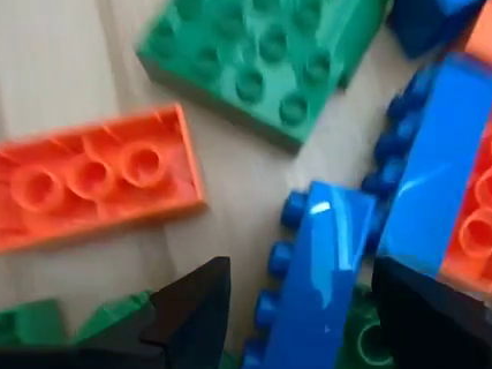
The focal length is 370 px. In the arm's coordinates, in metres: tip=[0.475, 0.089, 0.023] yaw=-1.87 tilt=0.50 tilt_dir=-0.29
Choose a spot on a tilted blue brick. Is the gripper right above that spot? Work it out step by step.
Tilted blue brick: pixel (311, 285)
Spot straight below the gripper: (307, 268)
Gap right in the image ≈ 0.000 m
Gap up in the image ≈ -0.004 m
Image right, in the arm's axes = (cos(yaw), sin(yaw)) = (cos(-1.87), sin(-1.87)) = (-0.295, -0.956)
Image up, in the arm's axes = (-sin(yaw), cos(yaw)) = (0.956, -0.295)
Move = gap right · image right + gap up · image up = 0.000 · (-0.295, -0.956) + (-0.004) · (0.956, -0.295) = (-0.004, 0.001) m
Target = tip + move = (0.475, 0.089) + (-0.004, 0.001) = (0.471, 0.090) m
Length of the move = √((-0.004)² + 0.001²) = 0.004 m
Lined up (within 0.02 m)? 0.004 < 0.02, so yes
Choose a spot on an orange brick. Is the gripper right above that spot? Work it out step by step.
Orange brick: pixel (85, 177)
Spot straight below the gripper: (307, 268)
Gap right in the image ≈ -0.067 m
Gap up in the image ≈ 0.027 m
Image right, in the arm's axes = (cos(yaw), sin(yaw)) = (cos(-1.87), sin(-1.87)) = (-0.295, -0.956)
Image up, in the arm's axes = (-sin(yaw), cos(yaw)) = (0.956, -0.295)
Move = gap right · image right + gap up · image up = -0.067 · (-0.295, -0.956) + 0.027 · (0.956, -0.295) = (0.046, 0.056) m
Target = tip + move = (0.475, 0.089) + (0.046, 0.056) = (0.521, 0.145) m
Length of the move = √(0.046² + 0.056²) = 0.072 m
Lined up (within 0.02 m)? 0.072 ≥ 0.02, so no
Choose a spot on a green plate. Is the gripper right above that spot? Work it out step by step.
Green plate: pixel (258, 47)
Spot straight below the gripper: (307, 268)
Gap right in the image ≈ -0.015 m
Gap up in the image ≈ 0.072 m
Image right, in the arm's axes = (cos(yaw), sin(yaw)) = (cos(-1.87), sin(-1.87)) = (-0.295, -0.956)
Image up, in the arm's axes = (-sin(yaw), cos(yaw)) = (0.956, -0.295)
Move = gap right · image right + gap up · image up = -0.015 · (-0.295, -0.956) + 0.072 · (0.956, -0.295) = (0.073, -0.007) m
Target = tip + move = (0.475, 0.089) + (0.073, -0.007) = (0.548, 0.082) m
Length of the move = √(0.073² + (-0.007)²) = 0.073 m
Lined up (within 0.02 m)? 0.073 ≥ 0.02, so no
